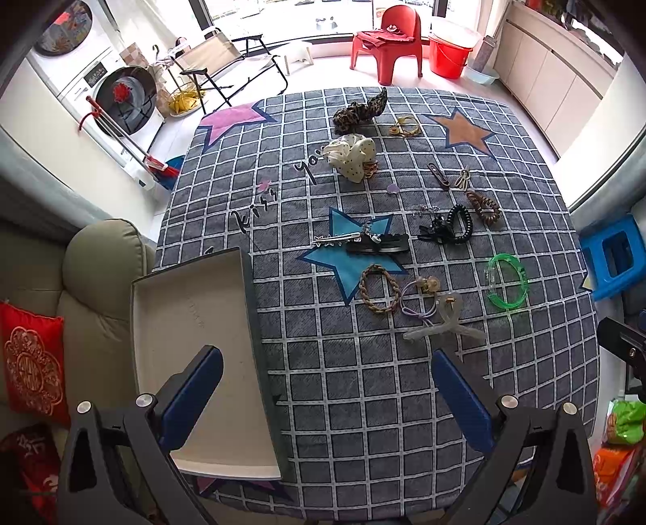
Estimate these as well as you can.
Operator: Which is closer to where the photo was taken from, the spot at (x=514, y=374) or the spot at (x=395, y=150)?
Robot: spot at (x=514, y=374)
Operator: Which is closer to where the photo was taken from, the spot at (x=434, y=219) or the spot at (x=205, y=99)?
Robot: spot at (x=434, y=219)
Operator: Which is closer to where the photo was taken from, the spot at (x=286, y=78) or the spot at (x=374, y=242)?
Robot: spot at (x=374, y=242)
Operator: Find the distance between the spot at (x=392, y=196) and the camera. I need it in centimeters. A rough figure will do.
Robot: 34
Operator: Estimate how far the spot at (x=205, y=99) lies from the spot at (x=434, y=219) in the physical scene. I need it in centimeters. A rough figure will do.
Robot: 196
